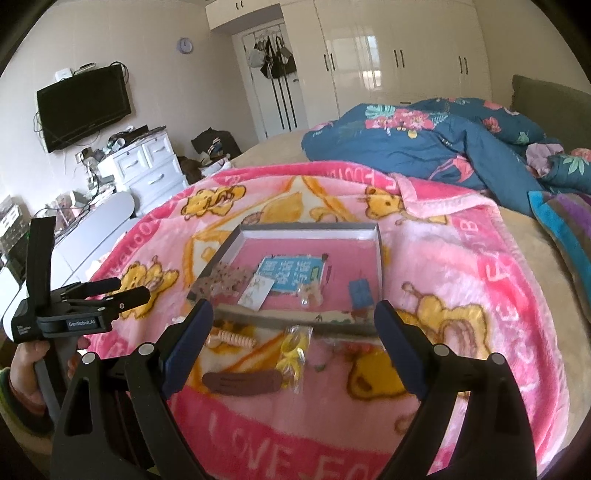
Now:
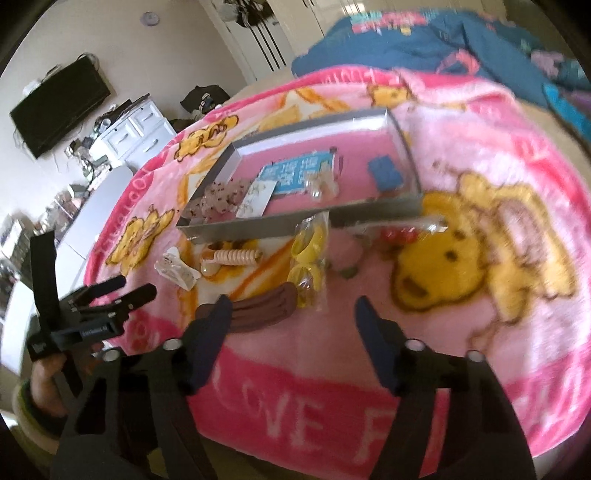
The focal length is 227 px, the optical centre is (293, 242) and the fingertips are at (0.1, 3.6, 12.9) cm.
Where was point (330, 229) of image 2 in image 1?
[311, 340]
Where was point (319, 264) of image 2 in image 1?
[300, 361]
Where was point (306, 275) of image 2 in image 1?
[290, 367]
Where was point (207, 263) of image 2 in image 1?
[212, 338]
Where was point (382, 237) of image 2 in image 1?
[347, 348]
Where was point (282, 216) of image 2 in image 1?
[276, 317]
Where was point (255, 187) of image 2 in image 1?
[256, 281]
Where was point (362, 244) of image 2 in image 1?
[332, 350]
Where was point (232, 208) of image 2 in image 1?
[235, 293]
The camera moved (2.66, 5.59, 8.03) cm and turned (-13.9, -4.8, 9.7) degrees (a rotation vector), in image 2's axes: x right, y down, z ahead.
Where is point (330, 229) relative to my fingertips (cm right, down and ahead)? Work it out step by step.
In image 1: (311, 340)
Lens distortion: too large to triangulate
Estimated depth ≈ 18.9 cm
Right of the camera = (x − centre x) × depth ÷ focal length = (330 − 293) × 18.9 ÷ 227 = 3.1 cm
Down from the camera = (y − centre y) × depth ÷ focal length = (229 − 242) × 18.9 ÷ 227 = -1.1 cm
From the fingertips = (right, down, depth) − fingertips = (3.1, -1.1, 18.9) − (0.1, 3.6, 12.9) = (3.0, -4.7, 6.0) cm
Would the fingertips close on that exact spot? no
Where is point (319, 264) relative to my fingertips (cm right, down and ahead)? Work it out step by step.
In image 1: (300, 361)
Lens distortion: too large to triangulate
Estimated depth ≈ 18.0 cm
Right of the camera = (x − centre x) × depth ÷ focal length = (319 − 293) × 18.0 ÷ 227 = 2.1 cm
Down from the camera = (y − centre y) × depth ÷ focal length = (264 − 242) × 18.0 ÷ 227 = 1.7 cm
From the fingertips = (right, down, depth) − fingertips = (2.1, 1.7, 18.0) − (0.1, 3.6, 12.9) = (2.0, -1.9, 5.1) cm
Would the fingertips close on that exact spot? no
